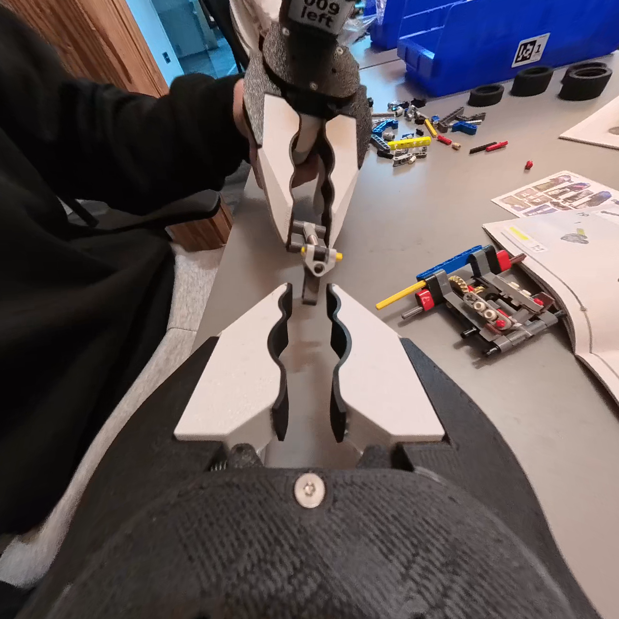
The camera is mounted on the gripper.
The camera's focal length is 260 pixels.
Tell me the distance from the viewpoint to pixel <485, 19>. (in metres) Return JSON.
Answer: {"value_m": 0.356}
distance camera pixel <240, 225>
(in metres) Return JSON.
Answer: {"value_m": 0.319}
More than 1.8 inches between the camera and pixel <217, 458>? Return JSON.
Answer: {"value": true}
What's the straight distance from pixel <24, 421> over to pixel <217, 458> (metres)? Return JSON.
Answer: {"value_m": 0.248}
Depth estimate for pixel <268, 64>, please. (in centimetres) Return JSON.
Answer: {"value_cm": 17.5}
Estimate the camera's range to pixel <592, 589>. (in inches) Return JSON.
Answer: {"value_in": 4.1}
